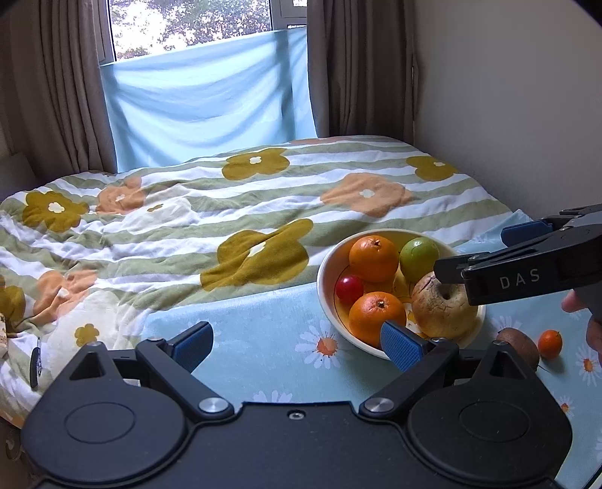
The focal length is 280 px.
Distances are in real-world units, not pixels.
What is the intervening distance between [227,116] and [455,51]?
46.65 inches

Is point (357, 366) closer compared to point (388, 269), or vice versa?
point (357, 366)

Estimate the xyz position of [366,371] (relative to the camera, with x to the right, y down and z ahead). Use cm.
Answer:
(7.0, 11.1, 25.9)

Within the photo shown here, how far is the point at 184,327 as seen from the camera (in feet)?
1.019

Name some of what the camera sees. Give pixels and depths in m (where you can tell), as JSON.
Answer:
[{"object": "light-blue daisy cloth", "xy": [263, 361], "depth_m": 0.277}, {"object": "wall", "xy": [508, 94], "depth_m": 0.675}, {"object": "kiwi", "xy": [517, 344]}, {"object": "cream bowl", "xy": [324, 278], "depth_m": 0.315}, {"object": "striped flowered quilt", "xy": [226, 211], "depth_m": 0.846}, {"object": "wrinkled brown apple", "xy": [438, 307], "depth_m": 0.239}]

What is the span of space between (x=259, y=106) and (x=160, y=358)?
5.024 feet

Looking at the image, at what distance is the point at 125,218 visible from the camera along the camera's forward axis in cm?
86.8

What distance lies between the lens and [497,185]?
0.901m

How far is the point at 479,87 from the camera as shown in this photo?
79.5 cm

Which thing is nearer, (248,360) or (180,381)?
(180,381)

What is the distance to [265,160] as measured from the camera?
1.049 m

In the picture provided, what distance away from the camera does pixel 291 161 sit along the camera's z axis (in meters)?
1.030

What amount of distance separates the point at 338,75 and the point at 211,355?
1407 millimetres

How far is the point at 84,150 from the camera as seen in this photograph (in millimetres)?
1056

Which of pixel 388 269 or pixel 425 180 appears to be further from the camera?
pixel 425 180

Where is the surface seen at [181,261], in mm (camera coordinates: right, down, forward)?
(-299, 2, 688)

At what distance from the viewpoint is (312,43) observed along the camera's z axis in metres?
1.042

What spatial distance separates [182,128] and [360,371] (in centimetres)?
147.8
